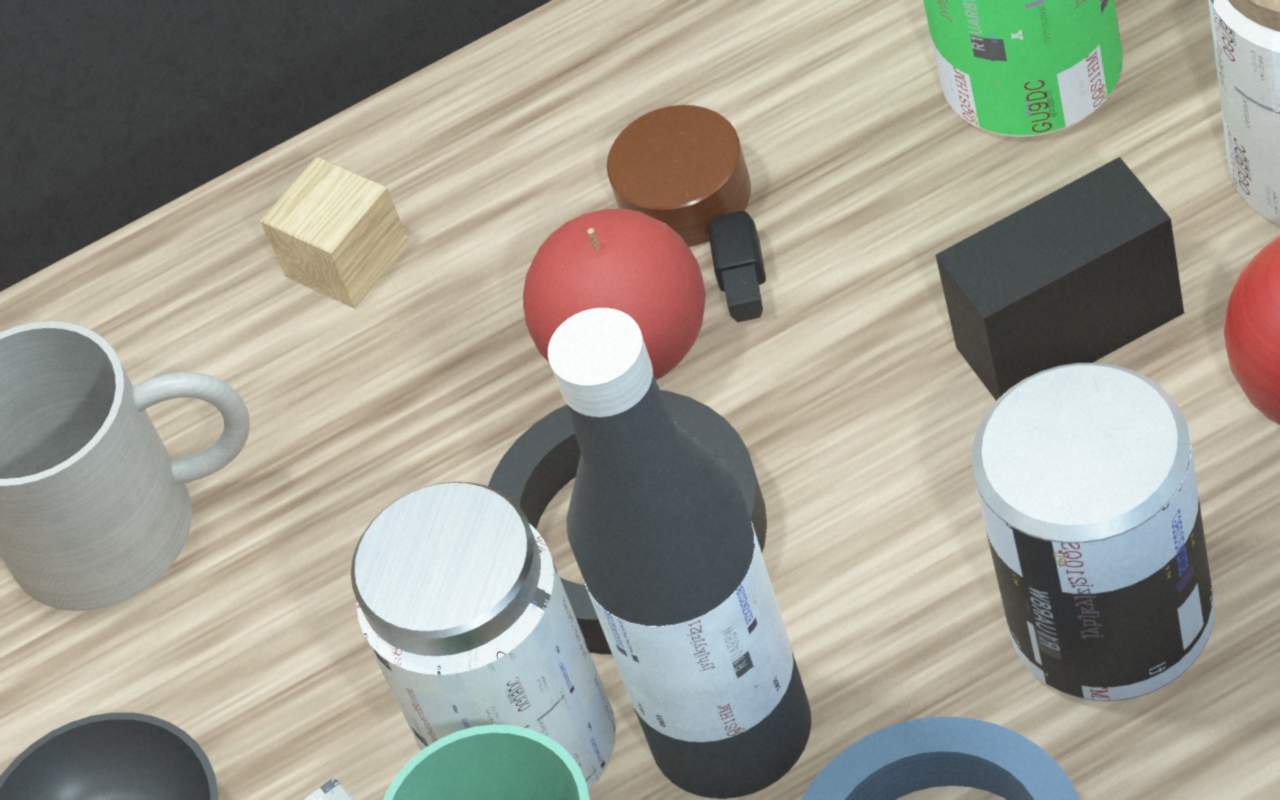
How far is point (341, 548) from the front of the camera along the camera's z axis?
1.408 m

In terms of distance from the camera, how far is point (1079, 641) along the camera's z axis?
1.264m

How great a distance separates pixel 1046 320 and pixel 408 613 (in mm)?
282

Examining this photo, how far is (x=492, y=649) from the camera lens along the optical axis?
123.0 cm

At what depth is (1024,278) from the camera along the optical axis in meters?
1.344

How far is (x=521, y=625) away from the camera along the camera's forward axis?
1.233m

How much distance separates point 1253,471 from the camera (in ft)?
4.408

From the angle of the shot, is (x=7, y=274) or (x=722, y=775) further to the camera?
(x=7, y=274)

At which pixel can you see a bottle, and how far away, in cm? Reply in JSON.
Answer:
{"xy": [675, 573], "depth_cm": 119.6}

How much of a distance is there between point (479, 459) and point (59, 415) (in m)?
0.167

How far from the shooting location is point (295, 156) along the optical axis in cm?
153.5

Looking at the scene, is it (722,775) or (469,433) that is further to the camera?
(469,433)

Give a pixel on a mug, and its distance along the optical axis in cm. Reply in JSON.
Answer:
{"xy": [110, 487], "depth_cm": 137.0}

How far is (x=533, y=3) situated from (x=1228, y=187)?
55.7 cm

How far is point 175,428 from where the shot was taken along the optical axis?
4.793 ft

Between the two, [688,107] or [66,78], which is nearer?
[688,107]

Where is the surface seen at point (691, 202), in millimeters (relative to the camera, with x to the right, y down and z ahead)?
(20, -78, 1441)

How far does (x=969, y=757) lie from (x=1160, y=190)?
0.276 metres

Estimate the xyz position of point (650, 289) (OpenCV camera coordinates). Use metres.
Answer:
(0.004, -0.042, 1.380)
